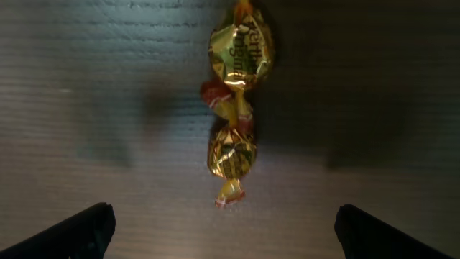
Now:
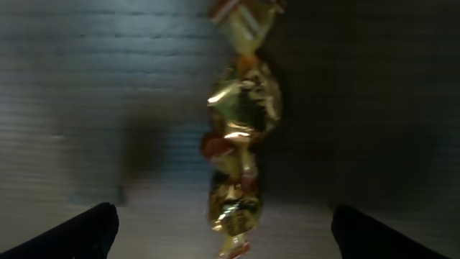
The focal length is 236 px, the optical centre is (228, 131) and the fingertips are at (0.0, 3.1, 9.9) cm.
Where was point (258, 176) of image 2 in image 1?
[253, 123]
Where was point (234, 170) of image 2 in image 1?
[231, 116]
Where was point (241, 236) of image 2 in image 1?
[238, 183]
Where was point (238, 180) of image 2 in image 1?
[235, 126]
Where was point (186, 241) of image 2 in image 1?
[188, 192]
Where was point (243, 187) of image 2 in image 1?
[239, 130]
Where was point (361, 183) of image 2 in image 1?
[349, 133]
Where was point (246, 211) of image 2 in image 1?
[241, 155]
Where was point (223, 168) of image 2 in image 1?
[221, 114]
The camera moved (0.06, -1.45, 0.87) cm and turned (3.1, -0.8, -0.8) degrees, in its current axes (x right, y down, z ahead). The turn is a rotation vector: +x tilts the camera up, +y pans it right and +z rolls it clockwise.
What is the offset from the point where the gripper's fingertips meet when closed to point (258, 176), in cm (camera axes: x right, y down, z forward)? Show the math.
Match in image 1: (253, 123)
Lens distortion: small
Corrected for the turn = (253, 123) rotated by (-3.1, 0.8, 0.8) degrees = (256, 136)
Disparity in y = 136 − 176 = -40 px
Pixels from centre = 136 − 131 = 5 px
Depth = (focal length × move down − pixels from centre × move ahead) / disparity = (236 × (-1.45) − 5 × 0.87) / (-40) = (-342.2 − 4.35) / (-40) = -346.55 / (-40) = 8.7 cm
Right of the camera = (x − centre x) × depth / focal length = (258 − 228) × 8.7 / 236 = 1.1 cm
Down from the camera = (y − centre y) × depth / focal length = (176 − 131) × 8.7 / 236 = 1.7 cm
From the fingertips = (right, down, depth) − fingertips = (1.1, 1.7, 8.7) − (0.0, 3.1, 9.9) = (1.1, -1.4, -1.2) cm
Between the fingers? no
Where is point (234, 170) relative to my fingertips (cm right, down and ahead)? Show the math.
Match in image 1: (231, 116)
Lens distortion: small
Corrected for the turn = (231, 116) rotated by (-3.1, 0.8, 0.8) degrees = (234, 129)
Disparity in y = 129 − 170 = -41 px
Pixels from centre = 129 − 131 = -2 px
Depth = (focal length × move down − pixels from centre × move ahead) / disparity = (236 × (-1.45) − (-2) × 0.87) / (-41) = (-342.2 − (-1.74)) / (-41) = -340.46 / (-41) = 8.3 cm
Right of the camera = (x − centre x) × depth / focal length = (234 − 228) × 8.3 / 236 = 0.2 cm
Down from the camera = (y − centre y) × depth / focal length = (170 − 131) × 8.3 / 236 = 1.4 cm
From the fingertips = (right, down, depth) − fingertips = (0.2, 1.4, 8.3) − (0.0, 3.1, 9.9) = (0.2, -1.7, -1.6) cm
Between the fingers? no
